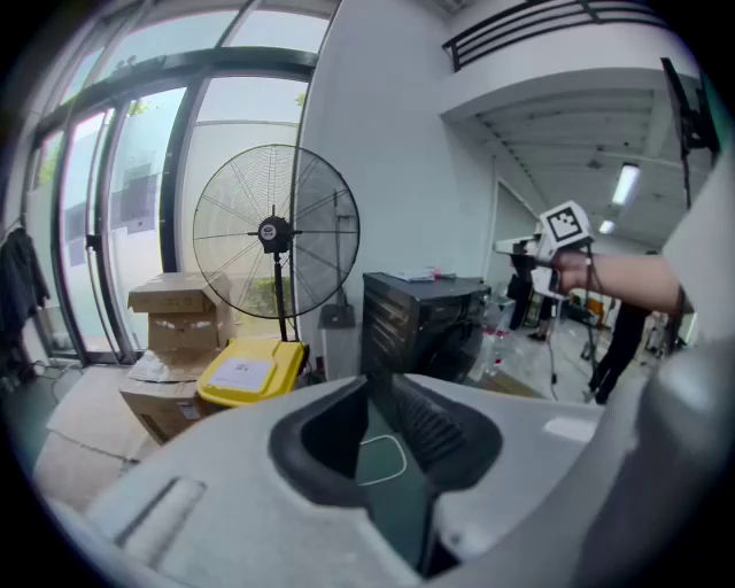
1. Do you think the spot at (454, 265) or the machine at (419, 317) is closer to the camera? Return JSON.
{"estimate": "machine at (419, 317)"}
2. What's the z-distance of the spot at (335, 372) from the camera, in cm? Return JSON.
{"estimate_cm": 108.4}
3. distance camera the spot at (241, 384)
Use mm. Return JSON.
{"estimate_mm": 434}
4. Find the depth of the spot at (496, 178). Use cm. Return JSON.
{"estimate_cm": 192.5}
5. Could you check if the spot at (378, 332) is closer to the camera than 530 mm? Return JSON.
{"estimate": false}
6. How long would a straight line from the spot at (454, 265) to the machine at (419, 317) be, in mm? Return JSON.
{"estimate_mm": 1596}
